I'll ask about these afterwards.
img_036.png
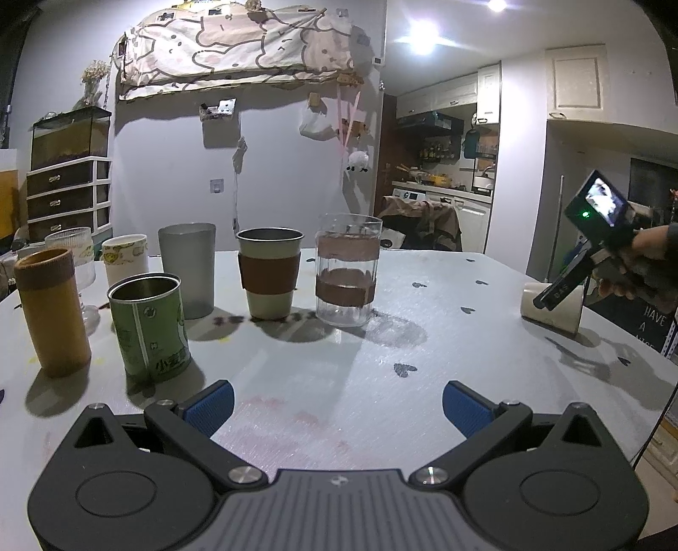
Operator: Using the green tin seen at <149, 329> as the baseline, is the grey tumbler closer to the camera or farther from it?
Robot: Farther.
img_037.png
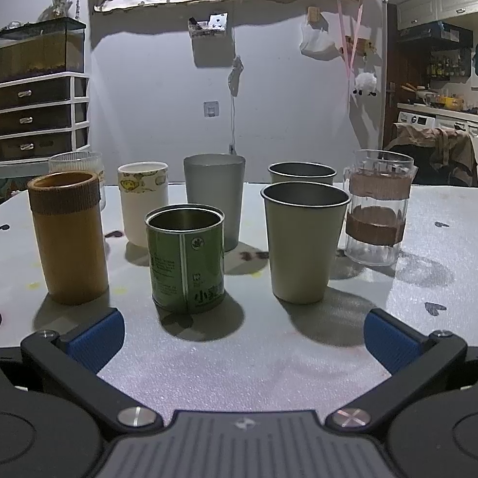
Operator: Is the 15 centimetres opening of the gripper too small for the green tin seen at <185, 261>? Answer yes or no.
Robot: No.
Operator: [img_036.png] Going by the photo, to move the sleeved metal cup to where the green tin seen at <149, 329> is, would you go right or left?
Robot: Left.
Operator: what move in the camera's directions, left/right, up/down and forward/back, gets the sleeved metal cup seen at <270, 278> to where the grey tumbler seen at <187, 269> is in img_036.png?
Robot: Left 10.2 centimetres; up 1.1 centimetres; back 1.6 centimetres.
